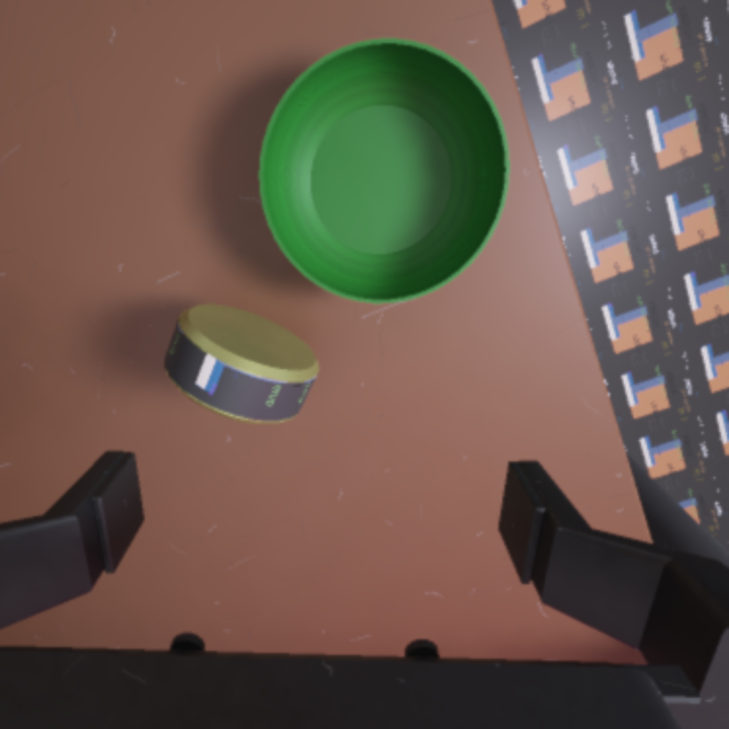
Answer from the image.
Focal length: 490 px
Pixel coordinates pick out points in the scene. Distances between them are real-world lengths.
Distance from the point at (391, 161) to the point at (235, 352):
0.14 m
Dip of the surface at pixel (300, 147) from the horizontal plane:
45°
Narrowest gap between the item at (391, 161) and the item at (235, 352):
0.04 m
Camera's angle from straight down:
19°
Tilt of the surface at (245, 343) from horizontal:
90°
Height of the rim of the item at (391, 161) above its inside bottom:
0.04 m
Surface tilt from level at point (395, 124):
0°
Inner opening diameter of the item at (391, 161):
0.12 m
